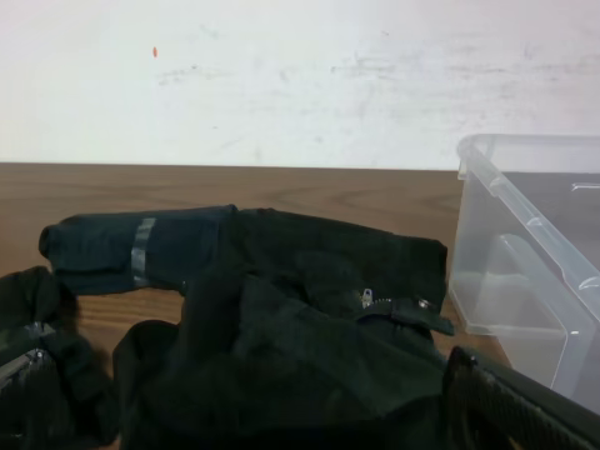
How far would the fingers have to move in a straight line to touch the container at pixel x=561, y=308 in cm? Answer in JSON.

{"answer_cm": 18.8}

